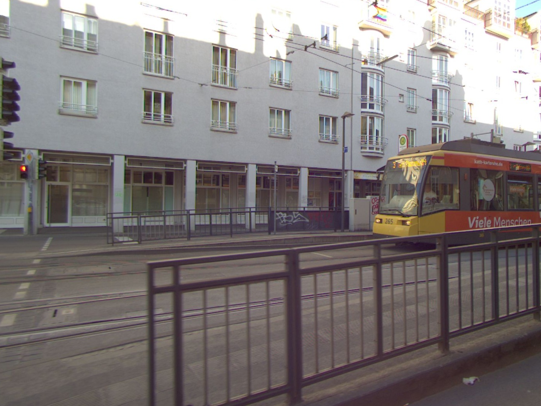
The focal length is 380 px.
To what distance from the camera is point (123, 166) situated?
18340 mm

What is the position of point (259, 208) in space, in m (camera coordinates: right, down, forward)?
(-0.64, 0.36, 24.53)

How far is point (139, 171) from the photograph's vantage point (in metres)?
21.4

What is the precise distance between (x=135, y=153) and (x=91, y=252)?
243 inches

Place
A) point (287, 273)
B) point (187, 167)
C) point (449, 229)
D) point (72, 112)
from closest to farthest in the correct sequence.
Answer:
point (287, 273) < point (449, 229) < point (72, 112) < point (187, 167)

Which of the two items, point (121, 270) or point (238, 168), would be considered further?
point (238, 168)

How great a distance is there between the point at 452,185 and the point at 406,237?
7.04 feet

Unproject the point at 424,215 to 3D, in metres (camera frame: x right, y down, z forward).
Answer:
(4.53, 0.34, 10.74)

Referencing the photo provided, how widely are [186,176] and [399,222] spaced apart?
11767 millimetres

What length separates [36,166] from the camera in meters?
17.0

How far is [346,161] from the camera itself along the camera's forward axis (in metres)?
23.6

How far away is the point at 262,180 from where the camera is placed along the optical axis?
25.4 meters

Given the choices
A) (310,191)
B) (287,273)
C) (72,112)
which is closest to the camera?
(287,273)

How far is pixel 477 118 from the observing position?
29341 millimetres

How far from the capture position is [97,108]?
1780 cm

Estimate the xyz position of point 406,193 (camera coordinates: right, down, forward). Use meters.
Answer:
(4.88, -0.31, 13.15)

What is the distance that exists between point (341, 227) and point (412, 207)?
3.98m

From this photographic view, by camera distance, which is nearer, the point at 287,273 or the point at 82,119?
the point at 287,273

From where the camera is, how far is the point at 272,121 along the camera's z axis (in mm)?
21622

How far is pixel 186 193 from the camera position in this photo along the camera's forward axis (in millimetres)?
19501

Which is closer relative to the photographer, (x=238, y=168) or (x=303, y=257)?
(x=303, y=257)

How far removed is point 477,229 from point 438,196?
150cm

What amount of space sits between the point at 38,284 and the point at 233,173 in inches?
634
